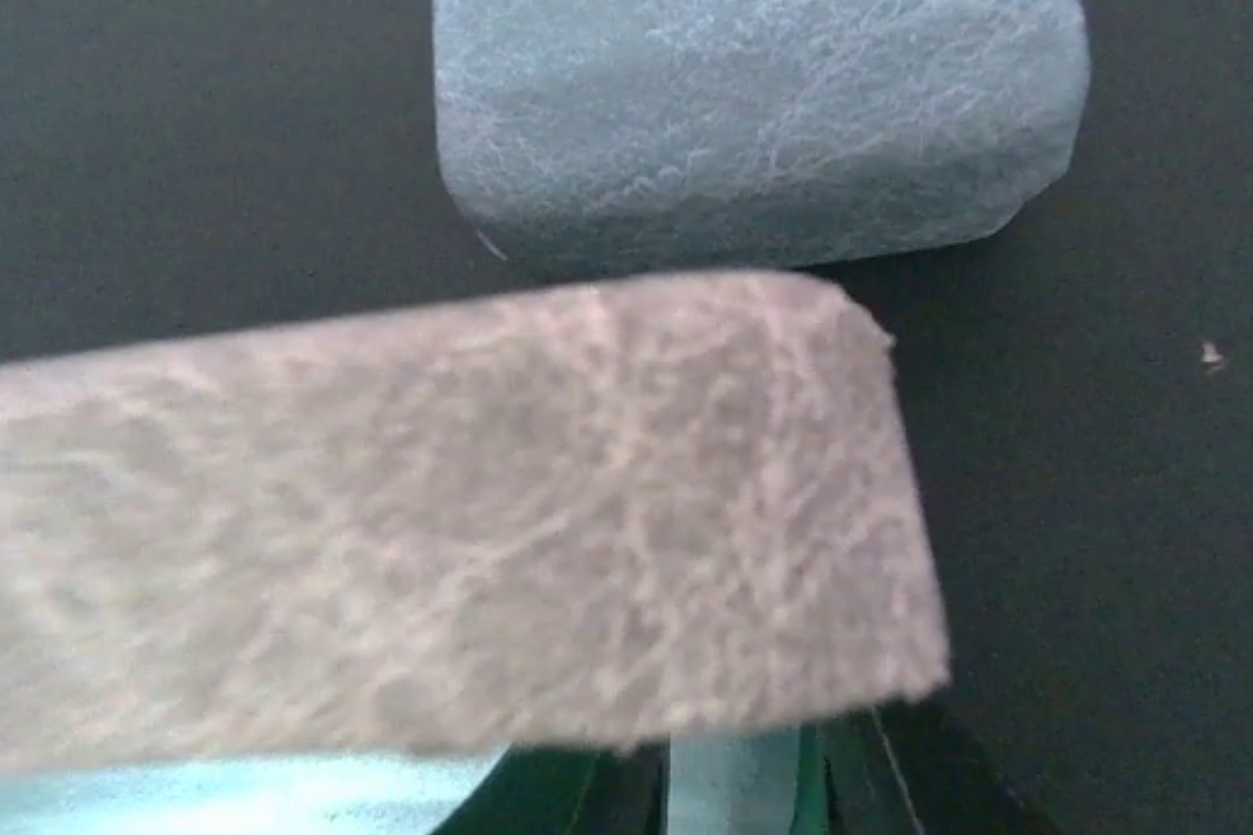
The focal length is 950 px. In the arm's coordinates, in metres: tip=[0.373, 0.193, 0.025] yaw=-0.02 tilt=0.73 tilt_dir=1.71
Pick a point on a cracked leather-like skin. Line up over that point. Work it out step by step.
Cracked leather-like skin: at (761, 10)
Going straight down, the gripper lands at: (762, 656)
Gap right in the image ≈ 0.006 m
Gap up in the image ≈ 0.061 m
Image right, in the arm's axes = (cos(yaw), sin(yaw)) = (cos(-0.02), sin(-0.02)) = (1.000, -0.020)
Image up, in the arm's axes = (-sin(yaw), cos(yaw)) = (0.020, 1.000)
Move = gap right * image right + gap up * image up = 0.006 * (1.000, -0.020) + 0.061 * (0.020, 1.000) = (0.007, 0.061) m
Target = tip + move = (0.373, 0.193) + (0.007, 0.061) = (0.380, 0.254) m
Length of the move = sqrt(0.007^2 + 0.061^2) = 0.061 m
Lined up before the move (within 0.02 m)? 0.061 >= 0.02, so no
